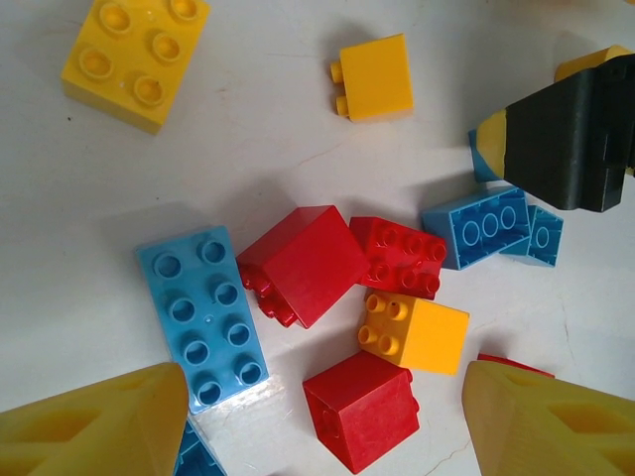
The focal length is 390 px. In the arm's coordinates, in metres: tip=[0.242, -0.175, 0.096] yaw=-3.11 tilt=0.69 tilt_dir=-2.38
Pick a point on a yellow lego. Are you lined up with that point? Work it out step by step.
Yellow lego: at (131, 54)
Going straight down, the gripper lands at: (242, 332)
Offset right in the image ≈ -0.036 m
Offset up in the image ≈ 0.095 m
Image right, in the arm's axes = (cos(yaw), sin(yaw)) = (cos(-3.11), sin(-3.11)) = (-1.000, -0.032)
Image up, in the arm's axes = (-sin(yaw), cos(yaw)) = (0.032, -1.000)
Move = offset right × image right + offset up × image up = -0.036 × (-1.000, -0.032) + 0.095 × (0.032, -1.000) = (0.039, -0.094) m
Goal = tip + move = (0.242, -0.175) + (0.039, -0.094) = (0.281, -0.269) m
Length of the move = √(0.039² + (-0.094)²) = 0.102 m
Lined up (within 0.02 m)? 0.102 ≥ 0.02, so no
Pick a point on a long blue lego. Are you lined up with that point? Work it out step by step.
Long blue lego: at (190, 272)
Going straight down, the gripper lands at: (242, 332)
Offset right in the image ≈ -0.017 m
Offset up in the image ≈ 0.024 m
Image right, in the arm's axes = (cos(yaw), sin(yaw)) = (cos(-3.11), sin(-3.11)) = (-1.000, -0.032)
Image up, in the arm's axes = (-sin(yaw), cos(yaw)) = (0.032, -1.000)
Move = offset right × image right + offset up × image up = -0.017 × (-1.000, -0.032) + 0.024 × (0.032, -1.000) = (0.018, -0.023) m
Goal = tip + move = (0.242, -0.175) + (0.018, -0.023) = (0.260, -0.198) m
Length of the move = √(0.018² + (-0.023)²) = 0.029 m
Lined up (within 0.02 m)? 0.029 ≥ 0.02, so no
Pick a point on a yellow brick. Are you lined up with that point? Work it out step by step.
Yellow brick: at (409, 331)
Going straight down, the gripper lands at: (242, 332)
Offset right in the image ≈ 0.074 m
Offset up in the image ≈ -0.008 m
Image right, in the arm's axes = (cos(yaw), sin(yaw)) = (cos(-3.11), sin(-3.11)) = (-1.000, -0.032)
Image up, in the arm's axes = (-sin(yaw), cos(yaw)) = (0.032, -1.000)
Move = offset right × image right + offset up × image up = 0.074 × (-1.000, -0.032) + (-0.008) × (0.032, -1.000) = (-0.074, 0.006) m
Goal = tip + move = (0.242, -0.175) + (-0.074, 0.006) = (0.168, -0.169) m
Length of the move = √((-0.074)² + 0.006²) = 0.074 m
Lined up (within 0.02 m)? 0.074 ≥ 0.02, so no
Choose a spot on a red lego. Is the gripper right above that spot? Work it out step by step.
Red lego: at (362, 406)
Going straight down, the gripper lands at: (242, 332)
Offset right in the image ≈ 0.049 m
Offset up in the image ≈ -0.037 m
Image right, in the arm's axes = (cos(yaw), sin(yaw)) = (cos(-3.11), sin(-3.11)) = (-1.000, -0.032)
Image up, in the arm's axes = (-sin(yaw), cos(yaw)) = (0.032, -1.000)
Move = offset right × image right + offset up × image up = 0.049 × (-1.000, -0.032) + (-0.037) × (0.032, -1.000) = (-0.050, 0.035) m
Goal = tip + move = (0.242, -0.175) + (-0.050, 0.035) = (0.192, -0.140) m
Length of the move = √((-0.050)² + 0.035²) = 0.061 m
Lined up (within 0.02 m)? 0.061 ≥ 0.02, so no
